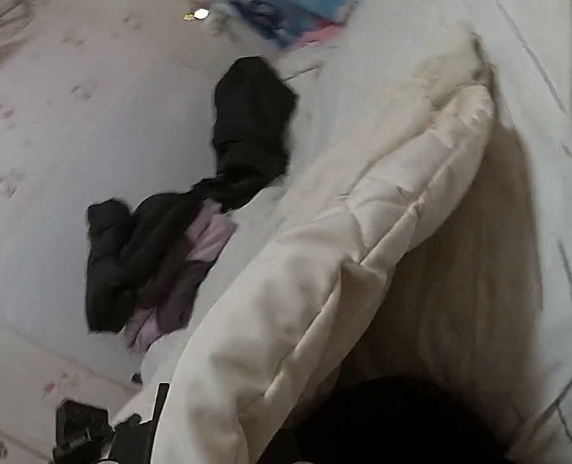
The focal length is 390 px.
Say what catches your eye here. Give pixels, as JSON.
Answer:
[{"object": "cream padded coat", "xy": [325, 279]}]

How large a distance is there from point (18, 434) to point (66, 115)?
1.154 metres

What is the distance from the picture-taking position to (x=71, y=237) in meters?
1.118

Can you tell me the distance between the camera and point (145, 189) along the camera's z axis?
1.302 m

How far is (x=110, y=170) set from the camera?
4.171 ft

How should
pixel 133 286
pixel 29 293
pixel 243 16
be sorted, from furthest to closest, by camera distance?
pixel 243 16 → pixel 29 293 → pixel 133 286

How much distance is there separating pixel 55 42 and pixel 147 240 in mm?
1293

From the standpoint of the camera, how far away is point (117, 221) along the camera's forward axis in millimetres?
822

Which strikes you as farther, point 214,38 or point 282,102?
point 214,38

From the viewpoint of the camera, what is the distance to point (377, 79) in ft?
2.376

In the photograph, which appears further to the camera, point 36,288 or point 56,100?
point 56,100

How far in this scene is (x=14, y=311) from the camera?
944 millimetres

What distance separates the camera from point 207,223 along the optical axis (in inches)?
35.81

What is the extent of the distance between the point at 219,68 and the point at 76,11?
0.731 metres

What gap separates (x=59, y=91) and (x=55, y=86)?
3.8 cm

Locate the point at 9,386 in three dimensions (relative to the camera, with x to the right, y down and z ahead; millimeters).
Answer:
(-782, 426, 845)

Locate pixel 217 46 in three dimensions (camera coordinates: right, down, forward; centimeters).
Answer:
(-24.2, -79.2, 150.4)

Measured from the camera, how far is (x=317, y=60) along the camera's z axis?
113.8 centimetres
